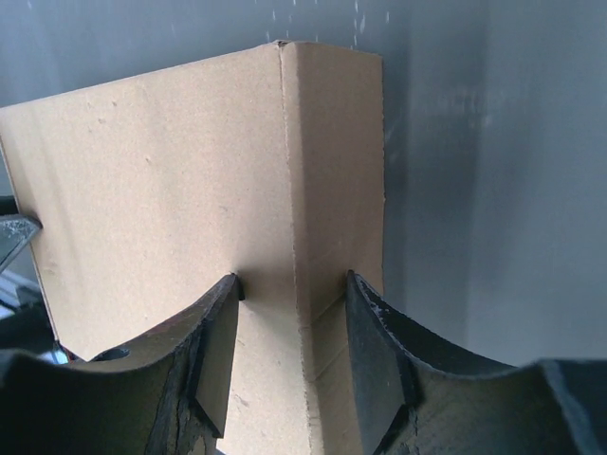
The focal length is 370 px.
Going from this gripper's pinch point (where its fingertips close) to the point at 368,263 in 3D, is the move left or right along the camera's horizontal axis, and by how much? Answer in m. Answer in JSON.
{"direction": "right", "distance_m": 0.031}

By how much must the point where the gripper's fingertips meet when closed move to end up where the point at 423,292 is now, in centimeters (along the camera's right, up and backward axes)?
(5.7, -0.7, -1.5)

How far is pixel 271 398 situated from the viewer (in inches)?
5.95

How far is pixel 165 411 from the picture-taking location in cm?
6.2

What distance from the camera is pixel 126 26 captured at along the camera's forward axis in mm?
233

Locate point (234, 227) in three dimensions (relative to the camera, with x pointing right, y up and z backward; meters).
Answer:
(-0.025, 0.001, -0.136)

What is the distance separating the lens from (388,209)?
0.534 feet

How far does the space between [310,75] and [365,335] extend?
0.078 metres

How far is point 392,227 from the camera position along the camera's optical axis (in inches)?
6.46

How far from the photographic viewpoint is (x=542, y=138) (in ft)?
0.403

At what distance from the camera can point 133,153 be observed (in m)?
0.164

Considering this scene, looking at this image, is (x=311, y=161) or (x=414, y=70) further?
(x=414, y=70)

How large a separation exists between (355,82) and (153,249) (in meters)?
0.117

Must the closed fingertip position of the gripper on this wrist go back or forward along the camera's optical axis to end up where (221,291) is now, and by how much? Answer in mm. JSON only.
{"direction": "back", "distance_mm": 29}

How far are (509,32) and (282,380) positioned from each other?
14.6 cm

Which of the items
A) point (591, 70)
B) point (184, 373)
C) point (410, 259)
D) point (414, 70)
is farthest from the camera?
point (410, 259)

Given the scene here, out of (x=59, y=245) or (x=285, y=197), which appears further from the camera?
(x=59, y=245)

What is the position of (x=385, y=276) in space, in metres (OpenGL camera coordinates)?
(0.038, -0.021, -0.173)

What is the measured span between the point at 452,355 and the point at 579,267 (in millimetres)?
86

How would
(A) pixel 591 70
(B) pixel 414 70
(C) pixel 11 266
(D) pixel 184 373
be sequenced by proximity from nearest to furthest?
(D) pixel 184 373 → (A) pixel 591 70 → (B) pixel 414 70 → (C) pixel 11 266

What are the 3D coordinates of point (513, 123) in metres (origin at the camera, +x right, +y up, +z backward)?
(0.072, 0.037, -0.127)

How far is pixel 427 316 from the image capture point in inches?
6.53

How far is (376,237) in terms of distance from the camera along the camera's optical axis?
0.160 meters

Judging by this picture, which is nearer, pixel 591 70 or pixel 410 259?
pixel 591 70

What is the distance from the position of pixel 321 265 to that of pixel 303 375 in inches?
1.66

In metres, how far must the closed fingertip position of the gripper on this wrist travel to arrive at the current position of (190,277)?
0.048

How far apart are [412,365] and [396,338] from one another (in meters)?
0.019
